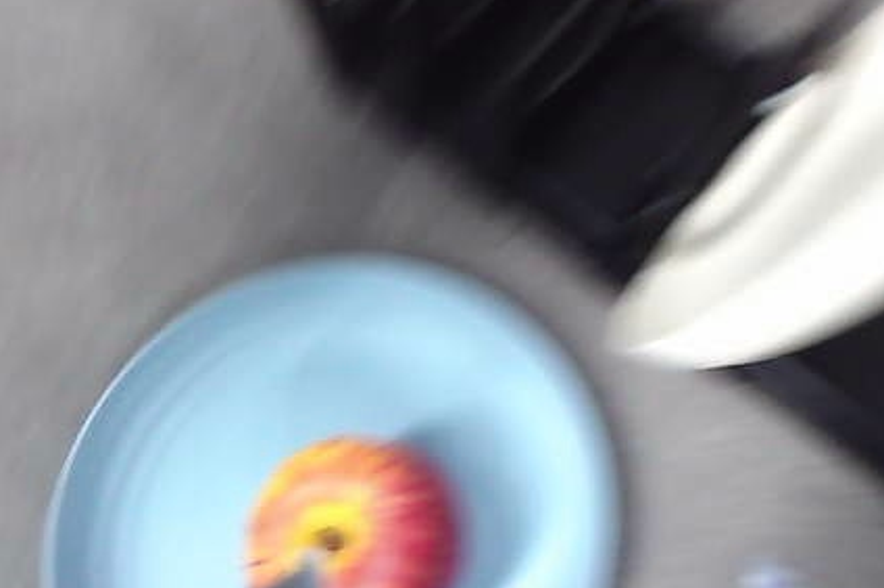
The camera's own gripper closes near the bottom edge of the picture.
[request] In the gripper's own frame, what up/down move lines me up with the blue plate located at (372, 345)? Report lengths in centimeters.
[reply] 4.0 cm down
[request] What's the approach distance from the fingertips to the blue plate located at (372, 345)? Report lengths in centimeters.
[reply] Around 23.9 cm
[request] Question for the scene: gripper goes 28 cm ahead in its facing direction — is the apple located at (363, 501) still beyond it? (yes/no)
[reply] No
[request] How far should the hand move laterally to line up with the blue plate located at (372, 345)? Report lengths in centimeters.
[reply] 6.7 cm left
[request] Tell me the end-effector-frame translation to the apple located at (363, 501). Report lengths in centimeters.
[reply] 5.5 cm left, 5.9 cm down and 14.2 cm forward
